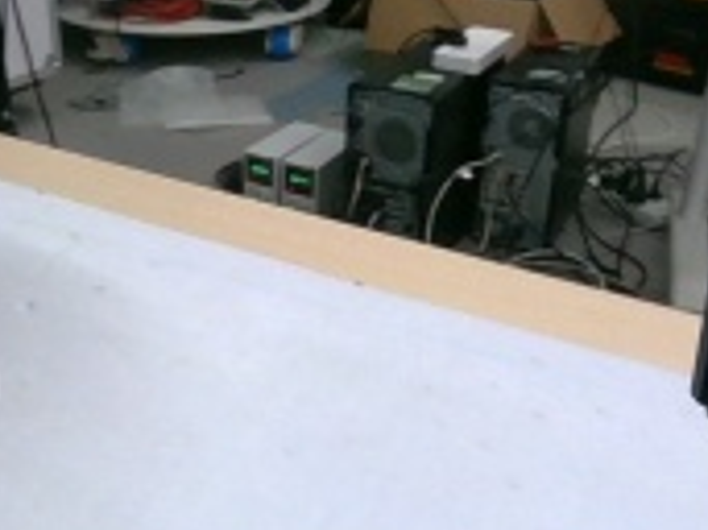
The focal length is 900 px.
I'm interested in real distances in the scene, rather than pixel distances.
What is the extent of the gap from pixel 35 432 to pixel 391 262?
0.205 meters

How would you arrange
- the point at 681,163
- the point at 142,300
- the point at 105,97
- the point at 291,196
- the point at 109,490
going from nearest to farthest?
1. the point at 109,490
2. the point at 142,300
3. the point at 291,196
4. the point at 681,163
5. the point at 105,97

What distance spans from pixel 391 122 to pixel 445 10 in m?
0.967

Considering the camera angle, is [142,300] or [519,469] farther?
[142,300]

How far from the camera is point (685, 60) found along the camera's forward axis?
8.548ft

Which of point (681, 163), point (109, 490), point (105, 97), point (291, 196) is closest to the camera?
point (109, 490)

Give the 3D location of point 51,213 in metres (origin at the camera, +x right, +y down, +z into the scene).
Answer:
(-0.159, -0.027, 0.458)

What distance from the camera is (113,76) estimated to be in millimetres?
2631

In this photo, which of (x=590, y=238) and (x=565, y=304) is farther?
(x=590, y=238)

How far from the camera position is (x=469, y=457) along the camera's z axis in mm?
313

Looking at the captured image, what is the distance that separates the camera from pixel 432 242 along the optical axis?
1.660 metres

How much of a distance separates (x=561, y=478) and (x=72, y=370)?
7.18 inches

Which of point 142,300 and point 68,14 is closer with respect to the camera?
point 142,300

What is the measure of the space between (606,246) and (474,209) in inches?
11.74

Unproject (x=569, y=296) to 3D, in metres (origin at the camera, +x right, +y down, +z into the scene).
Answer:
(0.100, 0.014, 0.443)

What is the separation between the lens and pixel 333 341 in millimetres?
366

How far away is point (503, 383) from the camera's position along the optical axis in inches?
13.71

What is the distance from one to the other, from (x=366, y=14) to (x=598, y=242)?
1497mm

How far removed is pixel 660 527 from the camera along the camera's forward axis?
0.295 m

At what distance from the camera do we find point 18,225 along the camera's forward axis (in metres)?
0.446

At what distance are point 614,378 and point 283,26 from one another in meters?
2.562

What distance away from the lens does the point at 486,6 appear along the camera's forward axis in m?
2.356

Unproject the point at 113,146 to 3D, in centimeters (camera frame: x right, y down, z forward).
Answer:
(-59.9, -29.4, 217.5)
